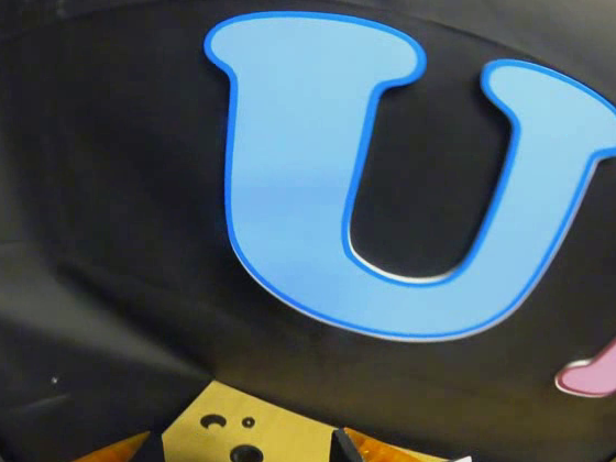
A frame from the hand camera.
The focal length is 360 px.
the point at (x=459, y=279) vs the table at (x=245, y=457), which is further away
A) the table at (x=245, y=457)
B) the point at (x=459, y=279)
A
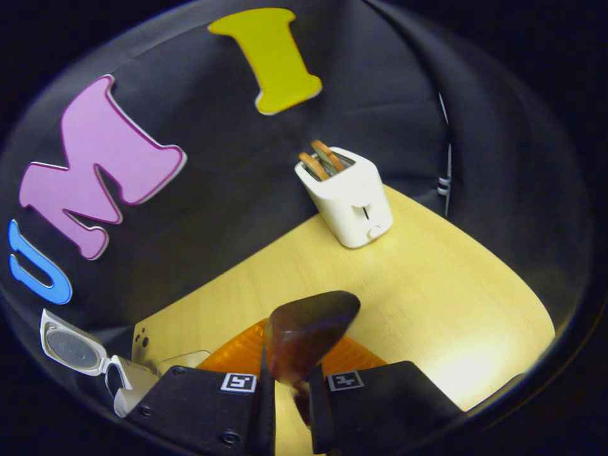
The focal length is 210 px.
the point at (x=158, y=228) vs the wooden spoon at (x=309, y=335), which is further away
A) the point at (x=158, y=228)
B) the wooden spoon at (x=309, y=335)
A
